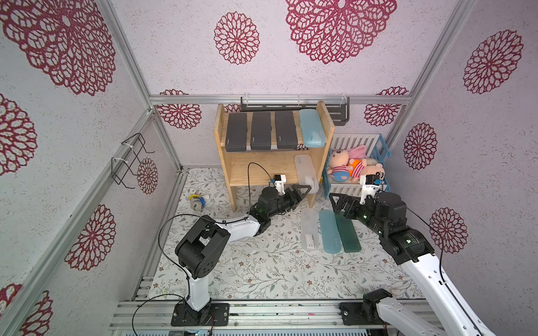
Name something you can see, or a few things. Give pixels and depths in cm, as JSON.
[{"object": "plush doll blue pants", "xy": [339, 171], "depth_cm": 106.7}, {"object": "grey plush toy keychain", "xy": [197, 202], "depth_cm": 101.8}]
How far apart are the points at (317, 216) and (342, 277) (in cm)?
29.1
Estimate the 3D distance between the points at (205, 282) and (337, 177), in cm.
77.4
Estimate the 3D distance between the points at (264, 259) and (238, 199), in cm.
34.4
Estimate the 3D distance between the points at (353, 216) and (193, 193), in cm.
82.5
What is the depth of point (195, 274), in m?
0.488
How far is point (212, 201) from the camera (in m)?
1.088
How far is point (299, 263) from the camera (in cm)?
87.9
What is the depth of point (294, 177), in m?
0.911
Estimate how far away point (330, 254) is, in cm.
90.0
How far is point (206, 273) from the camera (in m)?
0.514
